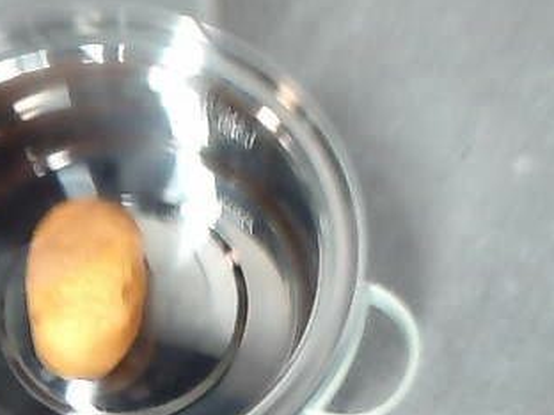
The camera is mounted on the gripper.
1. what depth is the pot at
47.4 cm.
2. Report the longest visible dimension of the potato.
9.0 cm.
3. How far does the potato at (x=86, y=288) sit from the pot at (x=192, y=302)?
10.3 cm.
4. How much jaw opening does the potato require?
5.6 cm.
